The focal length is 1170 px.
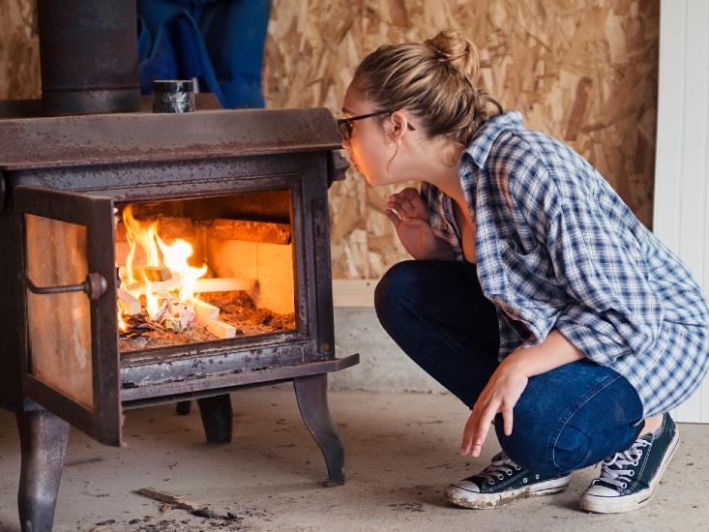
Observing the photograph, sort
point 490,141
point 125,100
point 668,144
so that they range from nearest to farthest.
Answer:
point 490,141 → point 125,100 → point 668,144

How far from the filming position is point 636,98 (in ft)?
11.0

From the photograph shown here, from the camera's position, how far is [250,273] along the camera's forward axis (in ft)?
9.11

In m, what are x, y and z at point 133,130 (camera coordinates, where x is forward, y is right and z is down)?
(2.34, -0.43, -0.27)

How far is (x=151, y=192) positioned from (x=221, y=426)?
869 mm

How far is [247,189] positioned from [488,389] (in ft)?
2.30

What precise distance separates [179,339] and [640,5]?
168cm

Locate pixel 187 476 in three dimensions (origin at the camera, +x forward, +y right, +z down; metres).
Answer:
(2.76, -0.39, 0.49)

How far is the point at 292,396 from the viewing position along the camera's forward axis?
358 cm

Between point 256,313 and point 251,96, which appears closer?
point 256,313

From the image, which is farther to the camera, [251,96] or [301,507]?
[251,96]

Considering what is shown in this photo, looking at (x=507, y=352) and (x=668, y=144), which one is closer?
(x=507, y=352)

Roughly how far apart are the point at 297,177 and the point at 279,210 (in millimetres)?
151

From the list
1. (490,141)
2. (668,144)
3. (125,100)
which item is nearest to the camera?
(490,141)

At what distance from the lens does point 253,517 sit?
2.46 m

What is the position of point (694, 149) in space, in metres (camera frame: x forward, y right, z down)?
(3.19, 0.95, -0.32)

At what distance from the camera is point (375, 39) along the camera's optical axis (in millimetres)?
3479

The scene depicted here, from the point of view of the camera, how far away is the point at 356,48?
3497 millimetres

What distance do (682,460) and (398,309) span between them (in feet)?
2.68

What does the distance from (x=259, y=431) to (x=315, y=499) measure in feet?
2.04

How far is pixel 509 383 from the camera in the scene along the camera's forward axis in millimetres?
2110

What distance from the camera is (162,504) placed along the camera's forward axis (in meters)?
2.56

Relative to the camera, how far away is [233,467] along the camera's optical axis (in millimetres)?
2824
